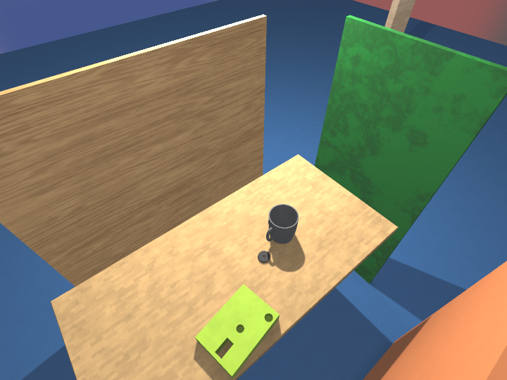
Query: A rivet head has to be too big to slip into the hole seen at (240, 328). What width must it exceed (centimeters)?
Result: 2 centimeters
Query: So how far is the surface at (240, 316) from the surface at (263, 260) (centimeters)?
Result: 20 centimeters
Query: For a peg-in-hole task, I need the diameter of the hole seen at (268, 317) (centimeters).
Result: 2 centimeters
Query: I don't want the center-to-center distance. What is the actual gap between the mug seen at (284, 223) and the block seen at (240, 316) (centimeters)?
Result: 16 centimeters
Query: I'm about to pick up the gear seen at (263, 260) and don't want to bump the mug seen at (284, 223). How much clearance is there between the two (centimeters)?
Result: 3 centimeters
